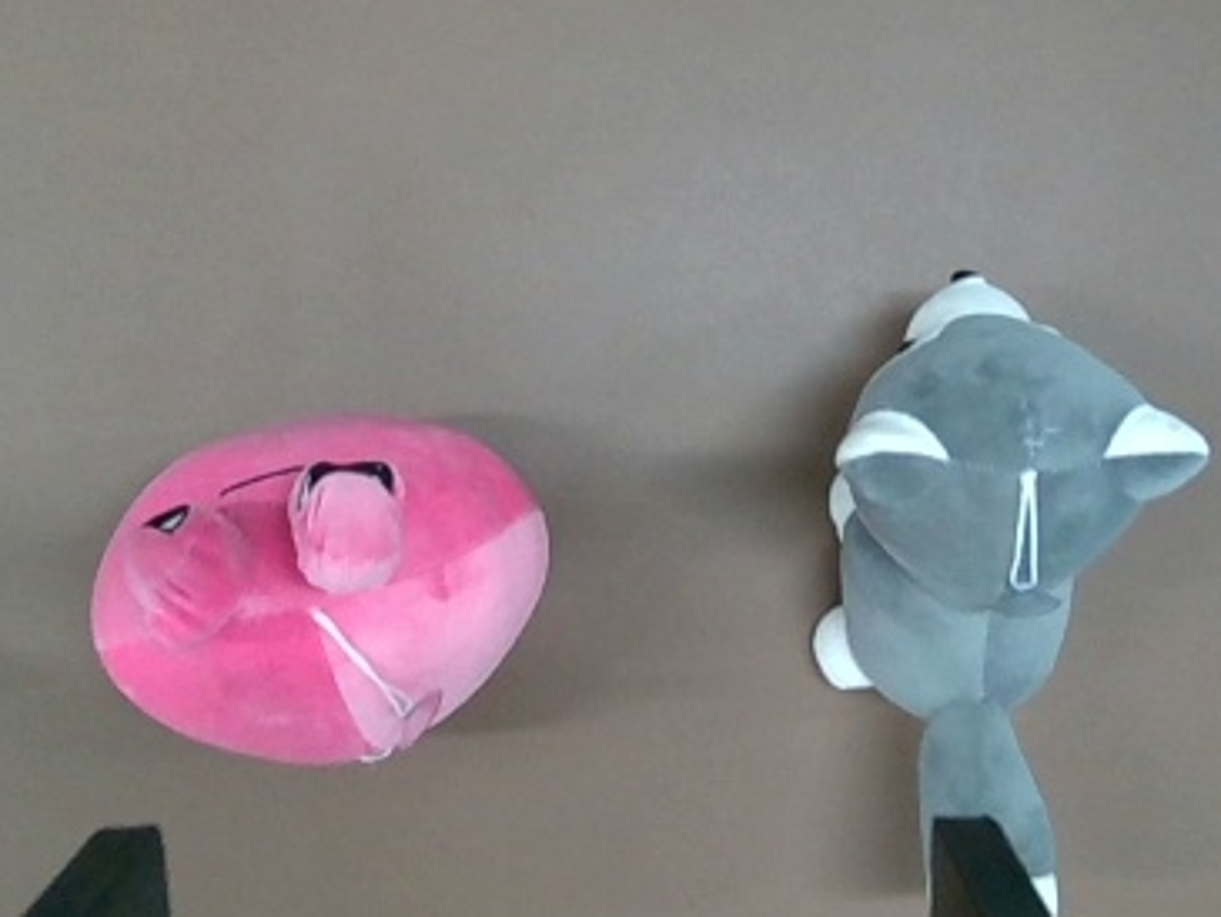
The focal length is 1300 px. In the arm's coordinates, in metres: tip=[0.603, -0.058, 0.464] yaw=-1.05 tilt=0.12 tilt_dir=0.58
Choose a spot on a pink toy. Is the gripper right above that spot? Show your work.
Pink toy: at (312, 587)
Going straight down, the gripper lands at: (614, 499)
Error right in the picture ≈ -0.109 m
Error up in the picture ≈ -0.017 m
Picture right, in the arm's axes = (cos(yaw), sin(yaw)) = (cos(-1.05), sin(-1.05)) = (0.498, -0.867)
Picture up, in the arm's axes = (-sin(yaw), cos(yaw)) = (0.867, 0.498)
Move = error right × picture right + error up × picture up = -0.109 × (0.498, -0.867) + (-0.017) × (0.867, 0.498) = (-0.069, 0.086) m
Goal = tip + move = (0.603, -0.058) + (-0.069, 0.086) = (0.534, 0.028) m
Length of the move = √((-0.069)² + 0.086²) = 0.110 m
Lined up (within 0.02 m)? 0.110 ≥ 0.02, so no
